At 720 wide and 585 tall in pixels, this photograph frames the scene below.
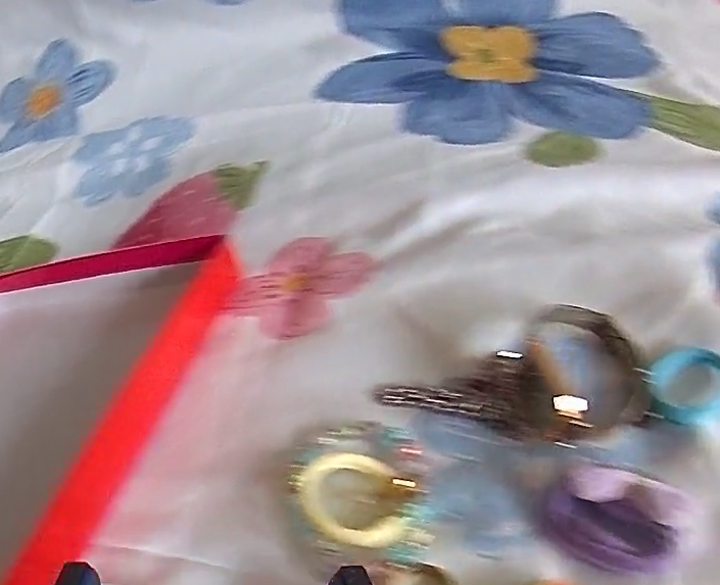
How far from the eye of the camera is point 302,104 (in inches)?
19.90

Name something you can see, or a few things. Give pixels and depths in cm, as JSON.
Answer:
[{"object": "tray", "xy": [154, 381], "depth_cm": 25.9}]

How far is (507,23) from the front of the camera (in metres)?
0.516

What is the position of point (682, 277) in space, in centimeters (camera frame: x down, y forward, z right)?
(-1.4, 27.3, 15.5)

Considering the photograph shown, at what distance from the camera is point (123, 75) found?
0.568 metres

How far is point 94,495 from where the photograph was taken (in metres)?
0.214

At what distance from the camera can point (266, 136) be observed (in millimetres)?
476

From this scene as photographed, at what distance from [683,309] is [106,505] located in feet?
0.862

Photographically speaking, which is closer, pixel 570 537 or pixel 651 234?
pixel 570 537

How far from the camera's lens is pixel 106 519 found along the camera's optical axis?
22.1cm

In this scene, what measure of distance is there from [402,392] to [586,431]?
7.8cm

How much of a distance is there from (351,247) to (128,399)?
155 millimetres

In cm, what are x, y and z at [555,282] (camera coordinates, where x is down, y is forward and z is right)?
(-0.8, 29.1, 9.3)

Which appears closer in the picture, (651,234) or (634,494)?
(634,494)

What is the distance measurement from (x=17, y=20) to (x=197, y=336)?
0.492 meters

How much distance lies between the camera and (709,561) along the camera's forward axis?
6.80 inches

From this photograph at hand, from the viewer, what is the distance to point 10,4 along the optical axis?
546 mm

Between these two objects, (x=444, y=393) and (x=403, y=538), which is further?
(x=444, y=393)
